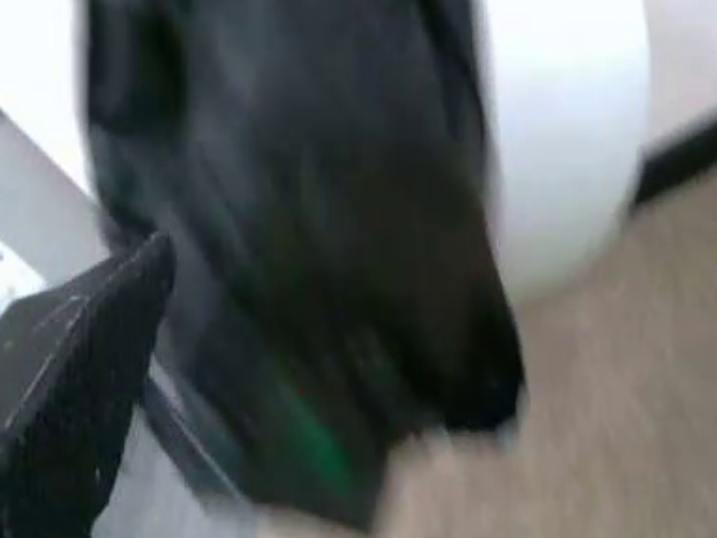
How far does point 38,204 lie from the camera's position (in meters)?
1.091

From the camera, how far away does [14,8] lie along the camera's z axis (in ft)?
2.180

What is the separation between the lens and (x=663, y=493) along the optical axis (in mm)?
553

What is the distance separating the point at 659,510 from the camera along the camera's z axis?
1.806ft

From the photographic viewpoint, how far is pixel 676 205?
0.664m

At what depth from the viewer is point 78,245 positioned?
114.7 cm

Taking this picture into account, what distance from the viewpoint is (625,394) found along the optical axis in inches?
24.37
